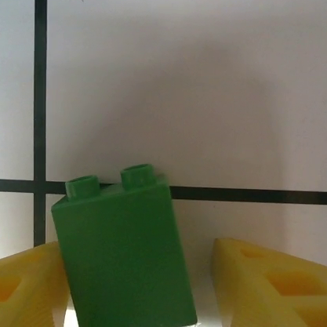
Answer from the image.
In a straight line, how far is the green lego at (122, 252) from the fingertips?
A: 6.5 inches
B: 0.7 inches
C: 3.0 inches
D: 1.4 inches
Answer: B
